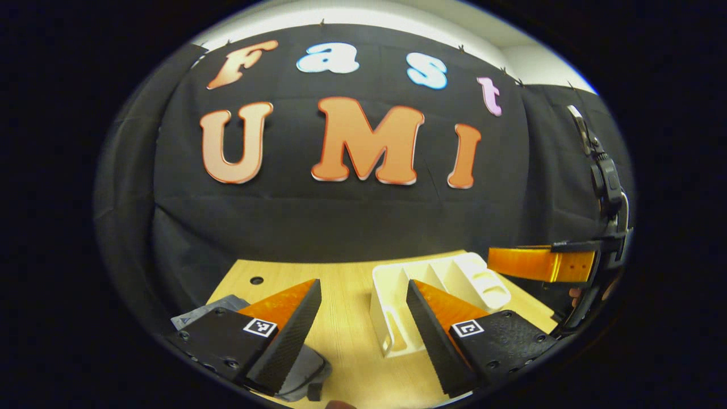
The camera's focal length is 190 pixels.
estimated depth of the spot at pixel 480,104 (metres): 0.642
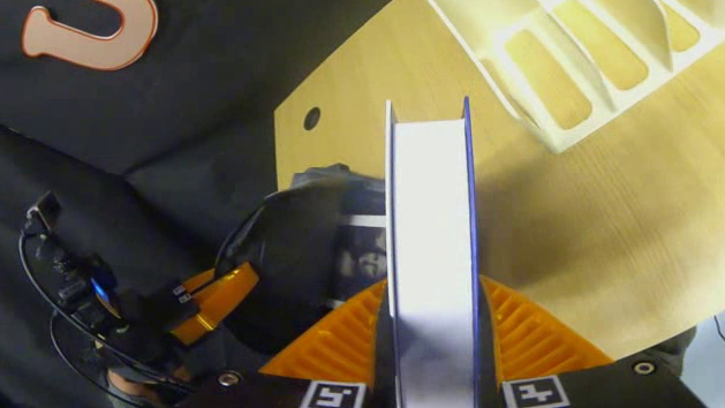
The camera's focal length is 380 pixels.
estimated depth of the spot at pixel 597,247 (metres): 0.312
